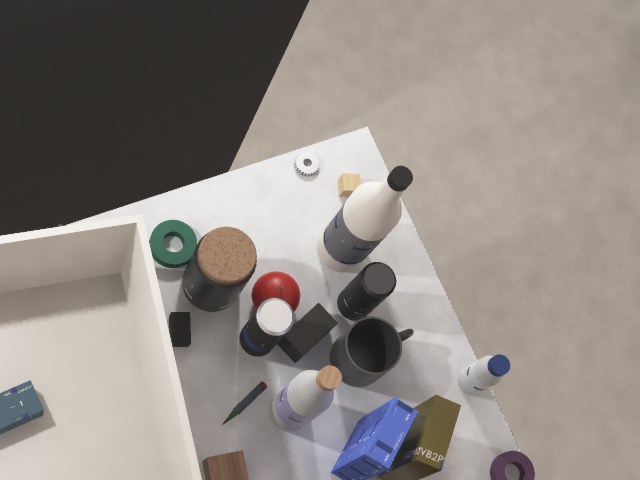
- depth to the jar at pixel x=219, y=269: 5 ft.
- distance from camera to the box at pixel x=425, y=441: 5 ft.
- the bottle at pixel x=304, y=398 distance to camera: 5 ft.
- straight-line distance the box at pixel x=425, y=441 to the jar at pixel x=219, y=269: 1 ft.
